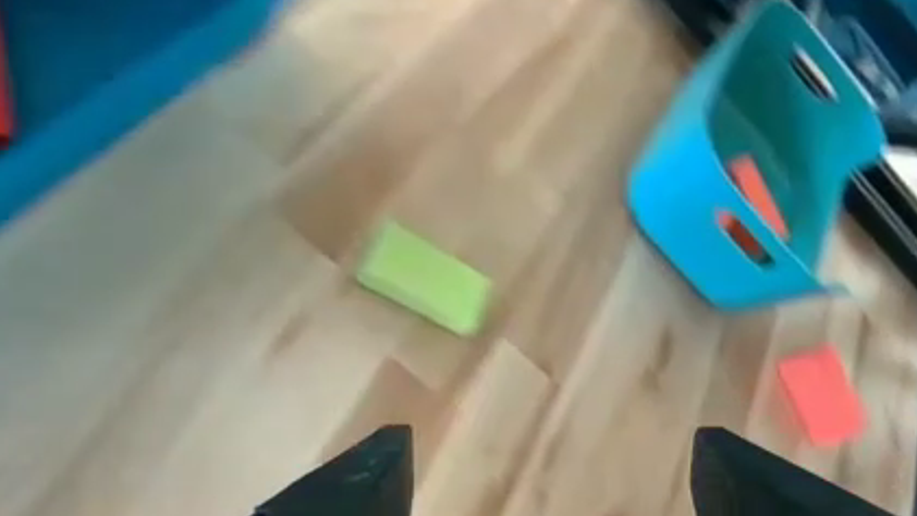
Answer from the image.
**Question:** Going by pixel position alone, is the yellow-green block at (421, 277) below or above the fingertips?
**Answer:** above

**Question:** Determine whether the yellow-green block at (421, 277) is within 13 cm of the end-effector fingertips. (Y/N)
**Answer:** N

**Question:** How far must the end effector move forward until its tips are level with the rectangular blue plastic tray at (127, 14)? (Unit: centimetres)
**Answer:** 22.8 cm

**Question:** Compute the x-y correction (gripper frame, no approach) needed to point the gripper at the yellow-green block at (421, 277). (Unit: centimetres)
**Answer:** 4.8 cm to the left; 3.0 cm down

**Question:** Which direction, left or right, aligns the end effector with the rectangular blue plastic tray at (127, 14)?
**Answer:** left

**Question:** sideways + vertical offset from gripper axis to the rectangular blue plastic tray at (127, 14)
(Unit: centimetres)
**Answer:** 16.9 cm to the left; 8.4 cm up

